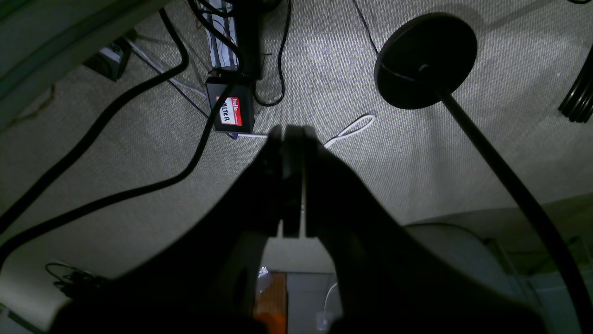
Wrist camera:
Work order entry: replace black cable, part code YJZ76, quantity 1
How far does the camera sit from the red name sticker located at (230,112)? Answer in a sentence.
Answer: From the viewpoint of this photo, the red name sticker located at (230,112) is 23.3 inches away.
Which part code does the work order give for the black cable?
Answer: YJZ76
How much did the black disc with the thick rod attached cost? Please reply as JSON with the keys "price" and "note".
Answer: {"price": null, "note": "The photo doesn't show what it cost."}
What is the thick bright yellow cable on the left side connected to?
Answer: The thick cable there is black, not yellow.
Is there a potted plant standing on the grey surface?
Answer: No, there is no potted plant on it.
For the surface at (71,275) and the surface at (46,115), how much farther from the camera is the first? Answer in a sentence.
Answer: In this image, the surface at (71,275) is behind the surface at (46,115) by roughly 31.3 inches.
